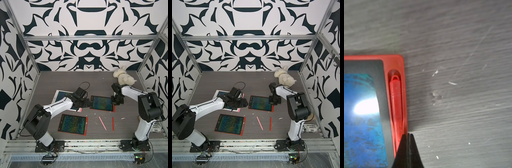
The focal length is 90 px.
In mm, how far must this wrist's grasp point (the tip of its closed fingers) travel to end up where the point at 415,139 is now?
16

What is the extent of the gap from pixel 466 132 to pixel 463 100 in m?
0.04

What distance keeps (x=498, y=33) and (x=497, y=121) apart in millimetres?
80

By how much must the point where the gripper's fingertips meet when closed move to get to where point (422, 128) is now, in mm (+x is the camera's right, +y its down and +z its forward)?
(11, -7, 8)

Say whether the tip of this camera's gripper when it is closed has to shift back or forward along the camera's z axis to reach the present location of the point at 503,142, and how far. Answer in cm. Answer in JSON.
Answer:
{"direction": "forward", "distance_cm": 3.5}

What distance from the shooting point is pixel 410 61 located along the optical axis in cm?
7.1

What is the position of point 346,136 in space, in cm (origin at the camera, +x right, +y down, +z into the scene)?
(-8.4, 5.1, 8.4)

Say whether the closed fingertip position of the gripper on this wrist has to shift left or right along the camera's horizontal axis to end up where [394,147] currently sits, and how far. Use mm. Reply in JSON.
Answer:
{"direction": "left", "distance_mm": 20}

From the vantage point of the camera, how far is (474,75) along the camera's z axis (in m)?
0.09

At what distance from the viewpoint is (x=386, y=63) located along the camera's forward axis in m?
0.07

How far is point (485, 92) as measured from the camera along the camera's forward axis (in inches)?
3.71

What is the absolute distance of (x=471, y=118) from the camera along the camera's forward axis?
0.345 feet

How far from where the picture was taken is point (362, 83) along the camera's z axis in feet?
0.22

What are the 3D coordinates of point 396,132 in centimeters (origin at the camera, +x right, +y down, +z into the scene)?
(-3.2, 4.5, 8.9)

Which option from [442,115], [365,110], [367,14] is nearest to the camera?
[367,14]

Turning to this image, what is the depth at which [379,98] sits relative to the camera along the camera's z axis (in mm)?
75

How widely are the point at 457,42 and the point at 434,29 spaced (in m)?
0.02

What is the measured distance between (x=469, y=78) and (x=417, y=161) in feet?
0.23

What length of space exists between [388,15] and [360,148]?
125mm

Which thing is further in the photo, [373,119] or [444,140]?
[444,140]

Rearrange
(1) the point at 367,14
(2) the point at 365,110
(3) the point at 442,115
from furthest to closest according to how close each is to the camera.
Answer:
1. (3) the point at 442,115
2. (2) the point at 365,110
3. (1) the point at 367,14

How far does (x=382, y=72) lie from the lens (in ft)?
0.22

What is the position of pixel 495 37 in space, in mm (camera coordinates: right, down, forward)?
(45, -30, 76)

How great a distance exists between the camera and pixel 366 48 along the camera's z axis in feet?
0.20

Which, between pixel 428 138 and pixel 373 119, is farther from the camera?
pixel 428 138

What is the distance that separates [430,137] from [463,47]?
0.297 ft

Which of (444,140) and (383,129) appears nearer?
(383,129)
